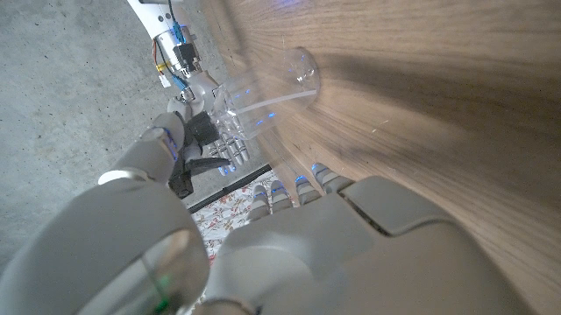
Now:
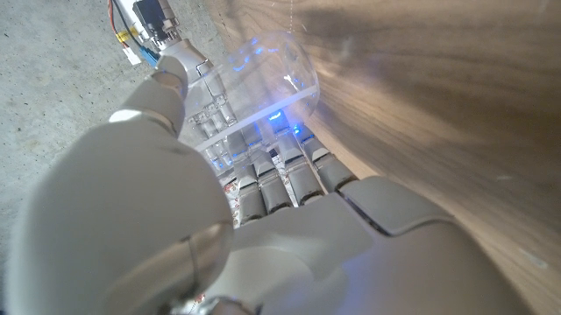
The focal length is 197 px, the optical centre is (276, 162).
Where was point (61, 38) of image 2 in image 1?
[92, 61]
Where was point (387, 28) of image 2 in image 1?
[327, 67]
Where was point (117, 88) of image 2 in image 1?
[132, 104]
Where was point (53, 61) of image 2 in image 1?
[82, 79]
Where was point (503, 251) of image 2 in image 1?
[384, 172]
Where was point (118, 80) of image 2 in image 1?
[134, 98]
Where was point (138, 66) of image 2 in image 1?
[154, 86]
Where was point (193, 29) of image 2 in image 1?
[203, 59]
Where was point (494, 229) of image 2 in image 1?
[378, 161]
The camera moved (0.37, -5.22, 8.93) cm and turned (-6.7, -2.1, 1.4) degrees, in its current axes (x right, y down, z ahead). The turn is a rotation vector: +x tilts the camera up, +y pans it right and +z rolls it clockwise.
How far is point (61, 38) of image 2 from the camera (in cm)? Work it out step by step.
Match in image 1: (92, 61)
Lens distortion: small, but non-square pixels can throw off triangulation
Depth by eye ≈ 57.6 cm
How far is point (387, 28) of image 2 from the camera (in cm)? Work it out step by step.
Match in image 1: (327, 67)
Lens distortion: small, but non-square pixels can throw off triangulation
Depth by eye ≈ 8.9 cm
